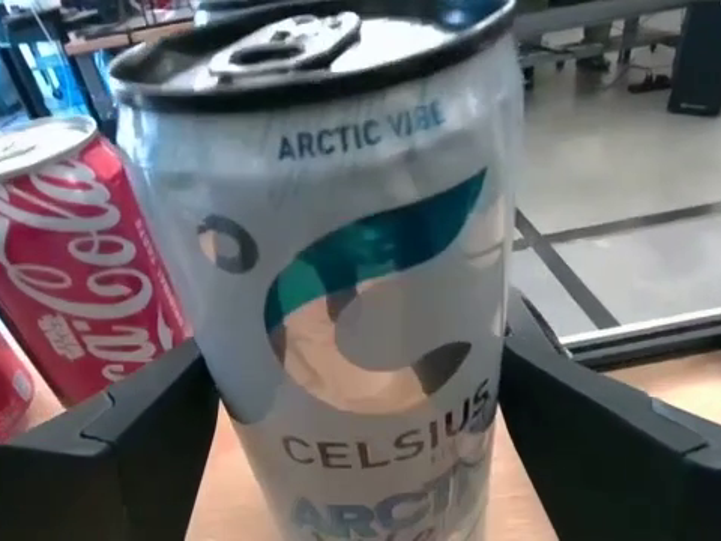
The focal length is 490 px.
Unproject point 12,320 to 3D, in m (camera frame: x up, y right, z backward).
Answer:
(-0.018, -0.122, -0.161)

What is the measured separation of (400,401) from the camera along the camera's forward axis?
0.239 feet

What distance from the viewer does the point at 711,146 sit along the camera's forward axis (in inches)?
99.25

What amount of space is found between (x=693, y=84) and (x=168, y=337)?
11.024 ft

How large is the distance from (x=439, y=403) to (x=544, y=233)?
7.039ft

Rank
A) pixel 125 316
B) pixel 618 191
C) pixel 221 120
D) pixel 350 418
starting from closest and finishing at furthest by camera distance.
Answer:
pixel 221 120 → pixel 350 418 → pixel 125 316 → pixel 618 191

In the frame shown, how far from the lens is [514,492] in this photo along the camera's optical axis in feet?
0.563

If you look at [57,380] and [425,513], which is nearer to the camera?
[425,513]

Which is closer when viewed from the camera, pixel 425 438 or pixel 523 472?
pixel 425 438

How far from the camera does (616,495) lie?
2.88 inches

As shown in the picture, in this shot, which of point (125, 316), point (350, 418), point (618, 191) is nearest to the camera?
point (350, 418)

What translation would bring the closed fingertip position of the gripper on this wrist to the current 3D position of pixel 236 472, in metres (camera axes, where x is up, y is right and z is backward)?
(-0.061, -0.051, -0.078)

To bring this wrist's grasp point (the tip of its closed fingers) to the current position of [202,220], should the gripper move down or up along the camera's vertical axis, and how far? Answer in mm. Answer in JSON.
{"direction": "up", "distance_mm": 25}

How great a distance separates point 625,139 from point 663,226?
0.866 metres

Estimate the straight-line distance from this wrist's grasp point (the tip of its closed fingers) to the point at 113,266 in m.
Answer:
0.105

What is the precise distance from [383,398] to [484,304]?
2.0cm

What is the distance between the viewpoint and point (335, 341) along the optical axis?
0.214 ft

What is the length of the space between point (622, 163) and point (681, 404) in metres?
2.455

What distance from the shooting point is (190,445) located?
82 mm

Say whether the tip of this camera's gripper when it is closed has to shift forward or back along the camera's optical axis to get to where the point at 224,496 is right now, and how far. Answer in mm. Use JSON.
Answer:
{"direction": "forward", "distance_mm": 69}

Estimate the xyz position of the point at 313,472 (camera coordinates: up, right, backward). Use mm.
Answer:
(-34, -8, -82)

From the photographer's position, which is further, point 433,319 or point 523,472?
point 523,472

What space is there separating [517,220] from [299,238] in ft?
7.381

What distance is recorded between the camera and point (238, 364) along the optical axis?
72 millimetres

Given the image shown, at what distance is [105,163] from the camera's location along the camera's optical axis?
15.9cm

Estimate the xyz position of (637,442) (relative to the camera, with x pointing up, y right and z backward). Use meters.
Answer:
(-0.023, 0.038, -0.069)

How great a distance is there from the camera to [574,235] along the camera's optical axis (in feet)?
6.727
